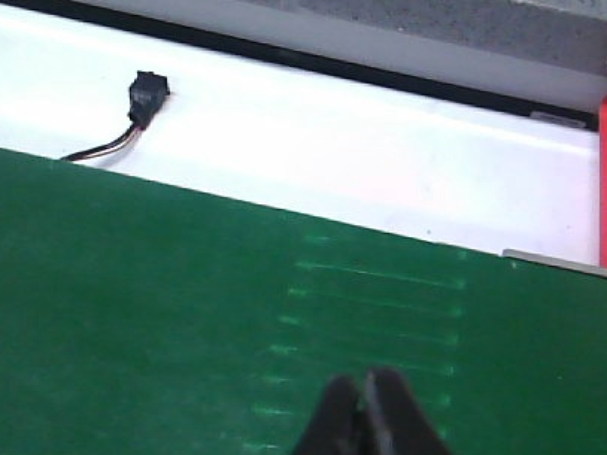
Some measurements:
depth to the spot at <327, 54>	52 cm.
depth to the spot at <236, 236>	35 cm.
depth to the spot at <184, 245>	35 cm.
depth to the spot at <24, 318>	33 cm.
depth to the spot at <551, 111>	50 cm.
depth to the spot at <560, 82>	47 cm.
